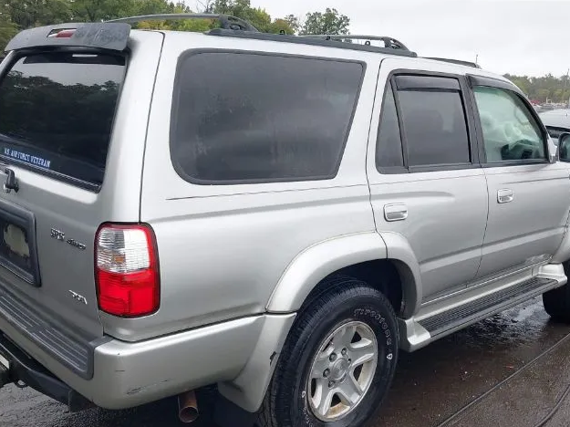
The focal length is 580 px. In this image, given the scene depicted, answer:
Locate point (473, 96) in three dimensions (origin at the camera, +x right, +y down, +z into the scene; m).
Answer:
(1.17, -0.73, 3.57)

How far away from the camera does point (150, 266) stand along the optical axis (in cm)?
205

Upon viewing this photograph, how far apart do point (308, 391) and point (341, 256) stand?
26.5 inches

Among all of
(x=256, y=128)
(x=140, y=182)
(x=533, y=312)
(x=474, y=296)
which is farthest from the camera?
(x=533, y=312)

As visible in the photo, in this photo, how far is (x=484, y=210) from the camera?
11.2 ft

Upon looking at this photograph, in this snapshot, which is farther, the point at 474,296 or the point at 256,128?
the point at 474,296

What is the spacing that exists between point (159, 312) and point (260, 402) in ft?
2.21

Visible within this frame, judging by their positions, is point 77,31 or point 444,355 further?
point 444,355

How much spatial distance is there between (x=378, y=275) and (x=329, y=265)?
637 mm

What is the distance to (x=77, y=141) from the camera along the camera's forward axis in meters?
2.36

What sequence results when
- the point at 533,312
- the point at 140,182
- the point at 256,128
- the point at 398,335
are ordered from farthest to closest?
the point at 533,312, the point at 398,335, the point at 256,128, the point at 140,182

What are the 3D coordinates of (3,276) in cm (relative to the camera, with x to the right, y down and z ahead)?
(-134, 30, 277)

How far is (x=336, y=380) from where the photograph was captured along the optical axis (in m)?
2.83

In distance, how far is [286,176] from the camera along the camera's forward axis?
8.19 feet

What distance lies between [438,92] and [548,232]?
1.49 meters

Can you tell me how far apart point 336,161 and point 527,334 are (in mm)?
2778

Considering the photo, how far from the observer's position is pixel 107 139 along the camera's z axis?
7.21ft

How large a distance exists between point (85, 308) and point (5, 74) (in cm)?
149

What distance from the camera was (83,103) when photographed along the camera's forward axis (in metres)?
2.40

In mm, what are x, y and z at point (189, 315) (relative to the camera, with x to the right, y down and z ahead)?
(-362, 385, 2174)

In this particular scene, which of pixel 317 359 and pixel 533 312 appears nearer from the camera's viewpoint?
pixel 317 359

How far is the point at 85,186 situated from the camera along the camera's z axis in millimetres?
2214

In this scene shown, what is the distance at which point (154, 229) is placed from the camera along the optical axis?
2.06 meters
